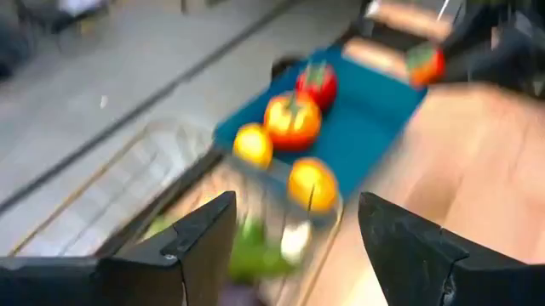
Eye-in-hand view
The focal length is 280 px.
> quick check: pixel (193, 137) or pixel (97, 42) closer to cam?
Pixel (193, 137)
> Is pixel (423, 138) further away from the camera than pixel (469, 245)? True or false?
True
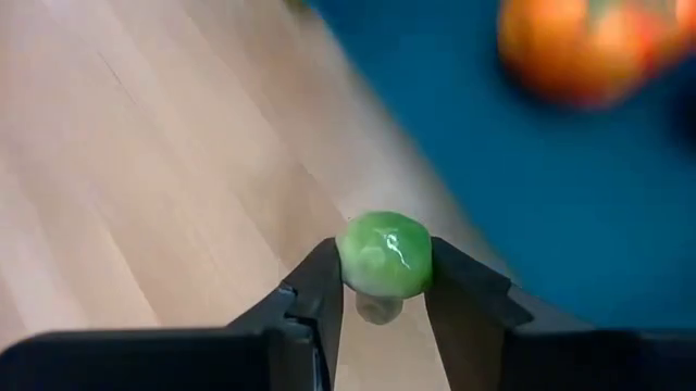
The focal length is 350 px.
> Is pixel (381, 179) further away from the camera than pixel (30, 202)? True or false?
False
